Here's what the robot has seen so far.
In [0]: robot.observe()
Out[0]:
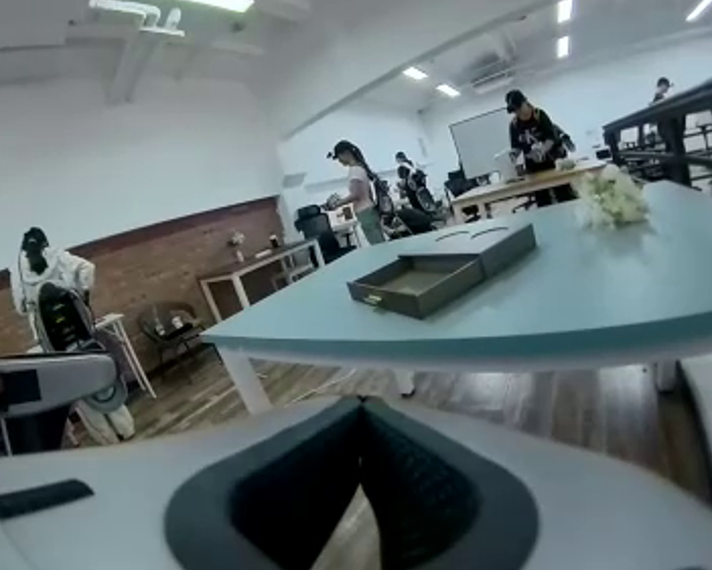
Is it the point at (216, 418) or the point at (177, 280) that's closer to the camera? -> The point at (216, 418).
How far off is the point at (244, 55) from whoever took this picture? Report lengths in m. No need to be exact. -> 3.1 m.
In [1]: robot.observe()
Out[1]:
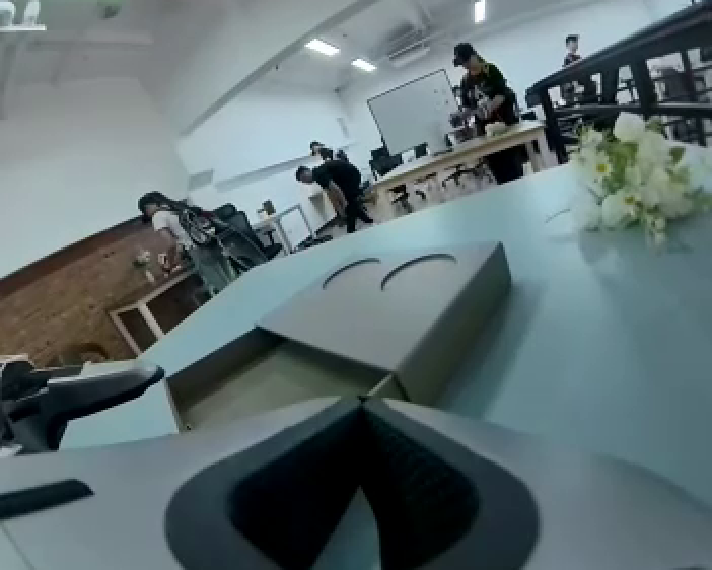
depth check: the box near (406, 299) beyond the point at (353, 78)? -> No.
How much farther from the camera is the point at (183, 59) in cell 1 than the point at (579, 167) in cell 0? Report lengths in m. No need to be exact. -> 0.7 m.
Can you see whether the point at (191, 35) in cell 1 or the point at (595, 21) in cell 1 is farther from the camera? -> The point at (595, 21) in cell 1.
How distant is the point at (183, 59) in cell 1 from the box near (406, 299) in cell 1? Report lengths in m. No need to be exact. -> 3.8 m.
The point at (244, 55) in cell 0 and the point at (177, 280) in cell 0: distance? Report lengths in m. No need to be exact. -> 2.9 m.
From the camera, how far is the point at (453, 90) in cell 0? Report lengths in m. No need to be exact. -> 4.8 m.
